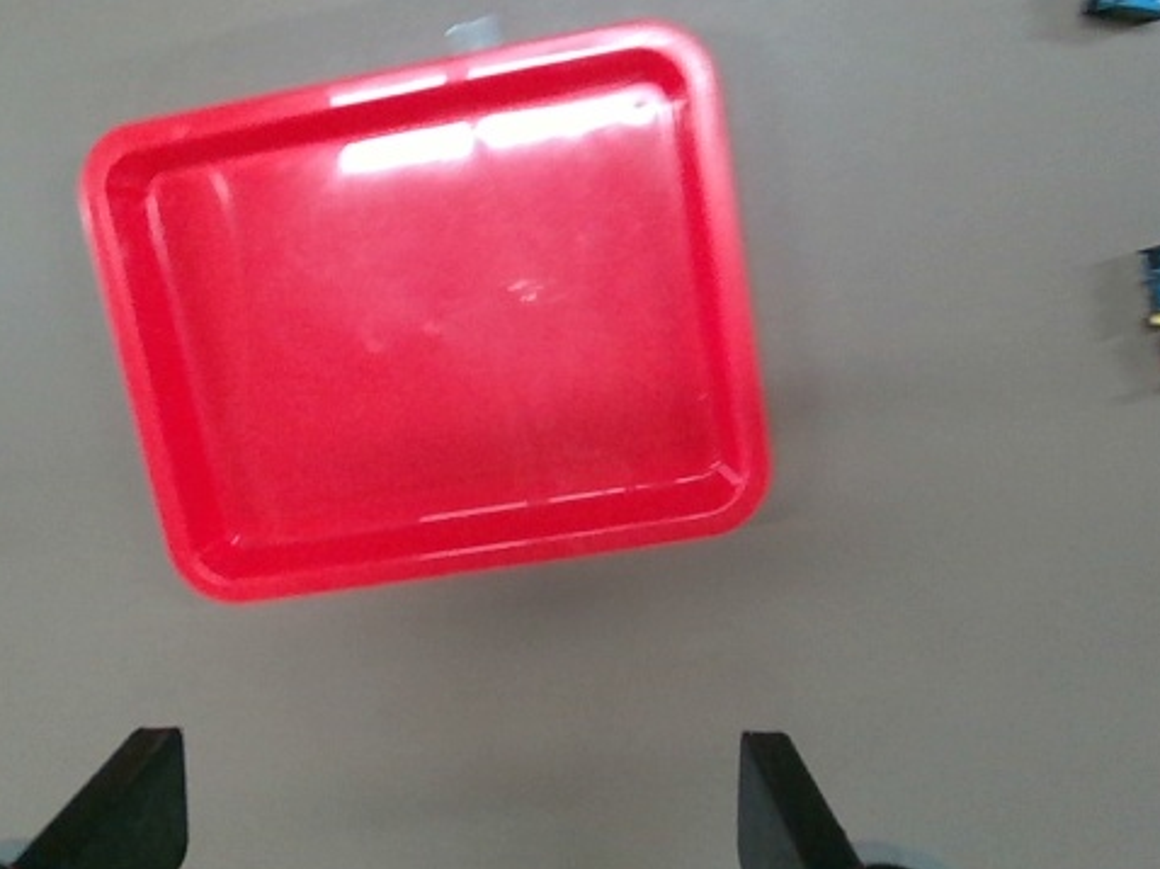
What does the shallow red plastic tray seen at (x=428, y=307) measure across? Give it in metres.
Approx. 0.329 m

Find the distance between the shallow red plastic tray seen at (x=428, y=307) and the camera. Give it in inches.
Approx. 20.2 in

